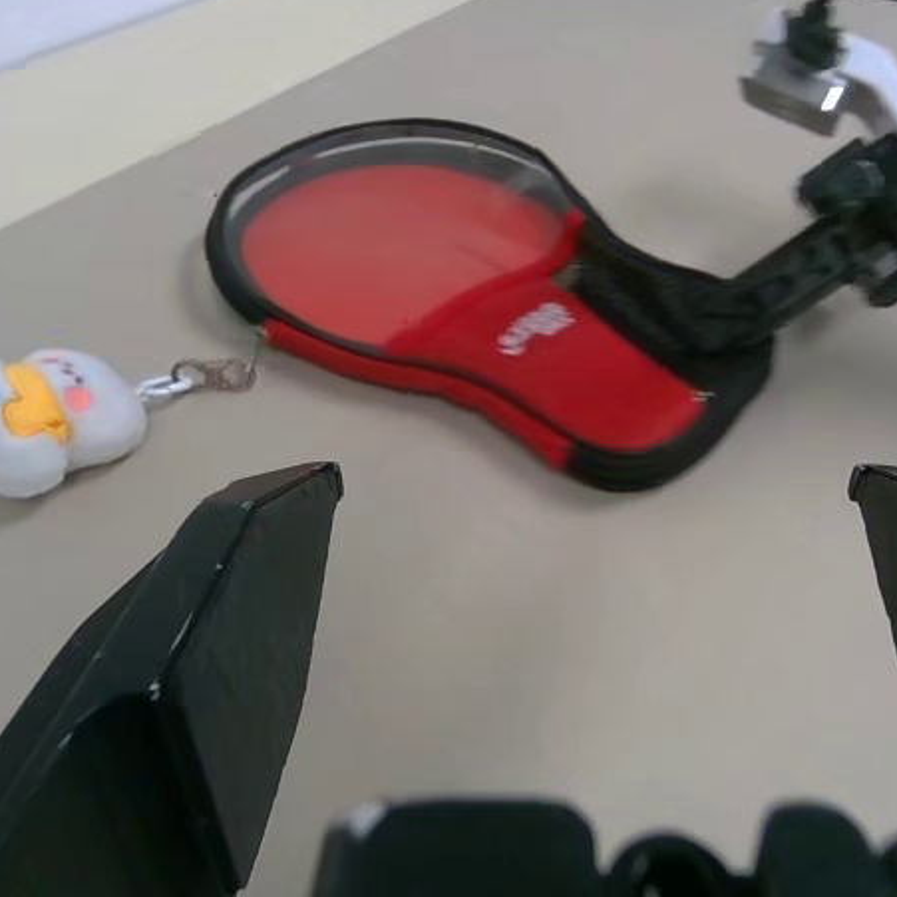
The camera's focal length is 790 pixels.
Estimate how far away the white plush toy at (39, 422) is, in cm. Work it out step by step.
Physical span ≈ 4.6 cm
Edges: (31, 354), (47, 488)
Span in pixels = √((47 − 31)² + (488 − 354)²) = 135 px
Distance from the camera = focal length × physical span ÷ span in pixels = 790 × 4.6 ÷ 135 = 26.9 cm
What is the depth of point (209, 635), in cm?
6.3
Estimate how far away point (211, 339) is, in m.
0.33
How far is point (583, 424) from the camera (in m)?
0.29
